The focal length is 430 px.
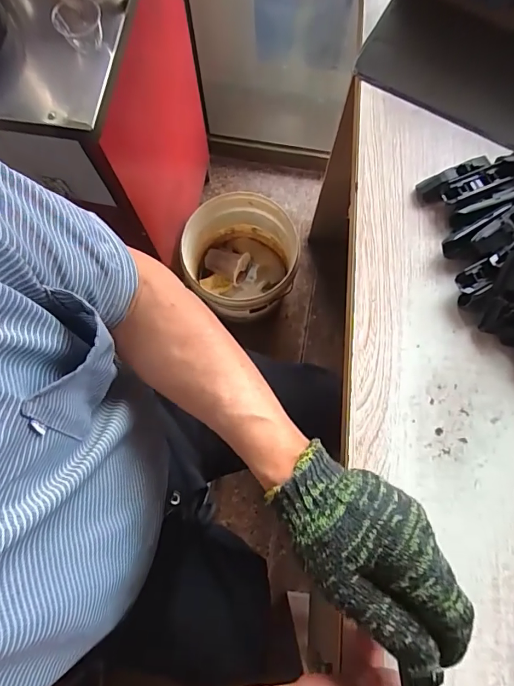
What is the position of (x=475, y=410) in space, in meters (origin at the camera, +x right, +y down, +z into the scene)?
(0.187, 0.057, 0.376)

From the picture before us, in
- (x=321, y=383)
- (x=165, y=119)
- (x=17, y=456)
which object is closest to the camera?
(x=17, y=456)

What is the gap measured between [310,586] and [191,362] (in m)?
0.89

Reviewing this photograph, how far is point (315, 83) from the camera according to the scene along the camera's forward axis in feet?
3.85

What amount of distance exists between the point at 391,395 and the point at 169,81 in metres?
0.80

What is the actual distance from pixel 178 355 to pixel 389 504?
0.621 feet

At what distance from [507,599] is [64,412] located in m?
0.36

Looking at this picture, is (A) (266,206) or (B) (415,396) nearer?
(B) (415,396)

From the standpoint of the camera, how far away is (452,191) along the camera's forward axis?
398 mm

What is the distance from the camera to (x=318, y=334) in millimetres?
1196

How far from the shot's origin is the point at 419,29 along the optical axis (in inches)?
18.32

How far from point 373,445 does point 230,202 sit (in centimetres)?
76.5

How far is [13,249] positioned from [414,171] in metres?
0.35

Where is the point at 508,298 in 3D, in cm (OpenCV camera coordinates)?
(20.9, -3.8, 36.4)

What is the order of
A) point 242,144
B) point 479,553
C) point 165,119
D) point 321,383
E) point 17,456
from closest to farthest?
point 17,456, point 479,553, point 321,383, point 165,119, point 242,144

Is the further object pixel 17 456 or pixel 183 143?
pixel 183 143

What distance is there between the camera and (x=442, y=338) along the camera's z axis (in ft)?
1.28

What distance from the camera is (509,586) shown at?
1.143 ft

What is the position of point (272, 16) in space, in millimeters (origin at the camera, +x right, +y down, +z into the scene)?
(35, -736, 969)

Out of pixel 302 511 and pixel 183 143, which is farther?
pixel 183 143

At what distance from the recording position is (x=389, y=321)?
0.39 metres

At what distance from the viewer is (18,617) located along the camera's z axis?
0.24 meters

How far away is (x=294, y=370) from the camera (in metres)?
0.74
